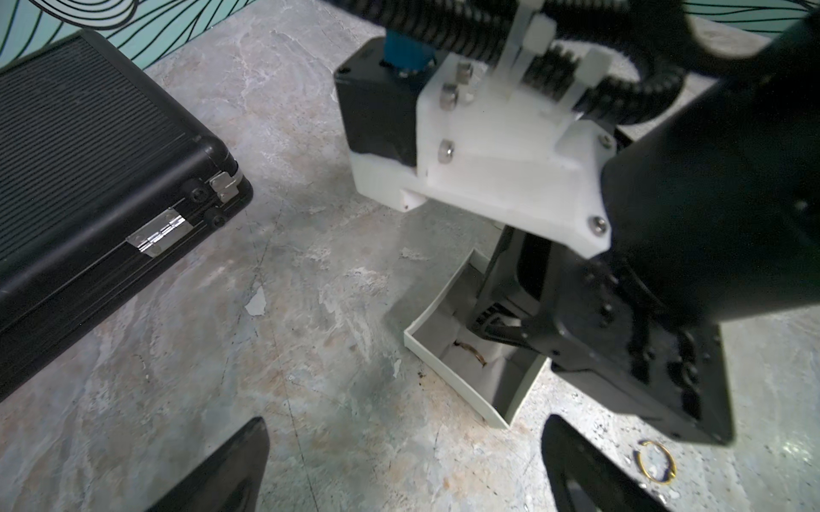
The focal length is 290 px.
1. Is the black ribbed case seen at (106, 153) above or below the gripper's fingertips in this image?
Above.
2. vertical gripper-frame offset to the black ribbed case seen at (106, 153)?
Up: 6.1cm.
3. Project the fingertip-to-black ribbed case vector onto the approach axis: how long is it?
Approximately 14.1cm.
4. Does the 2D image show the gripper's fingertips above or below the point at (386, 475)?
Above.
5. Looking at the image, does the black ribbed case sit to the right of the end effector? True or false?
False.
